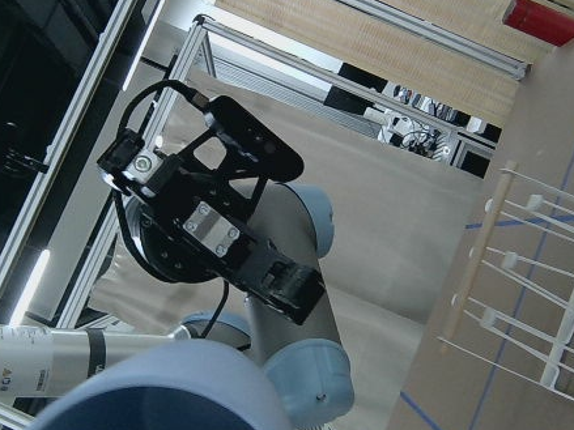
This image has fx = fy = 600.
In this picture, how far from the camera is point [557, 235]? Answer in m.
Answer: 0.945 m.
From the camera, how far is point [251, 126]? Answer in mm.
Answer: 451 mm.
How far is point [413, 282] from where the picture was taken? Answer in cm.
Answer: 191.9 cm.
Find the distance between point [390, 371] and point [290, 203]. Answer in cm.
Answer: 139.7 cm.
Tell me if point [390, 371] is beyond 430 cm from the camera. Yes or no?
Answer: No.
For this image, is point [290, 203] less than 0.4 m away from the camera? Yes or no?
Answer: No.
